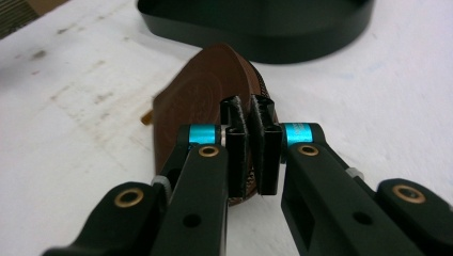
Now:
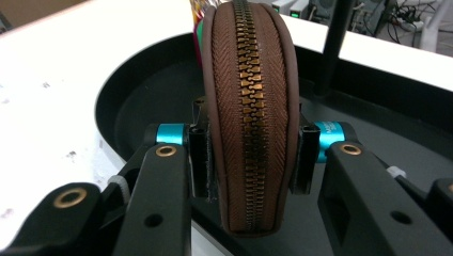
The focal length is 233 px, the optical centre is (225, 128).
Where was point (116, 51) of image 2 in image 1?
out of view
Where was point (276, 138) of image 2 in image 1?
moved
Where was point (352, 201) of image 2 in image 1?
on the gripper
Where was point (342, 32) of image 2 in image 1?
out of view
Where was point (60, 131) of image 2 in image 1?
[117, 33]
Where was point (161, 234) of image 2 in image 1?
on the gripper
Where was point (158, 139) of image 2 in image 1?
on the gripper
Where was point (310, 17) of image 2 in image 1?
out of view
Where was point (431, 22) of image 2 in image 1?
out of view
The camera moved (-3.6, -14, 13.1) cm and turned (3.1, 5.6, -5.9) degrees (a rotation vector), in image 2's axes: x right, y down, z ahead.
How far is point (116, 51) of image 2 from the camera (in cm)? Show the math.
In image 1: out of view, so can't triangulate
Depth by eye: about 27.9 cm
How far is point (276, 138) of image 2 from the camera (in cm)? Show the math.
In image 1: it moved, so can't triangulate
Depth by eye: about 7.1 cm
